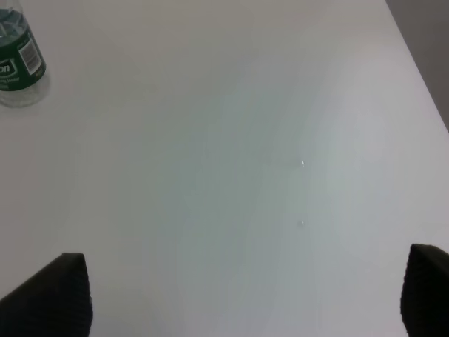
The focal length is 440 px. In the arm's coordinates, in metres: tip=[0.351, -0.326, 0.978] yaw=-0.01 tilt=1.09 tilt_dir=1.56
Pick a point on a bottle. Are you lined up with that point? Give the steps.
Bottle: pixel (24, 74)
Spot straight below the gripper: below the picture
Offset right in the picture ≈ -0.206 m
Offset up in the picture ≈ 0.304 m
Picture right, in the arm's axes = (cos(yaw), sin(yaw)) = (cos(-0.01), sin(-0.01)) = (1.000, -0.010)
Picture up, in the arm's axes = (-sin(yaw), cos(yaw)) = (0.010, 1.000)
Move = offset right × picture right + offset up × picture up = -0.206 × (1.000, -0.010) + 0.304 × (0.010, 1.000) = (-0.203, 0.306) m
Goal = tip + move = (0.351, -0.326) + (-0.203, 0.306) = (0.148, -0.020) m
Length of the move = √((-0.203)² + 0.306²) = 0.367 m
Lined up (within 0.02 m)? 0.367 ≥ 0.02, so no
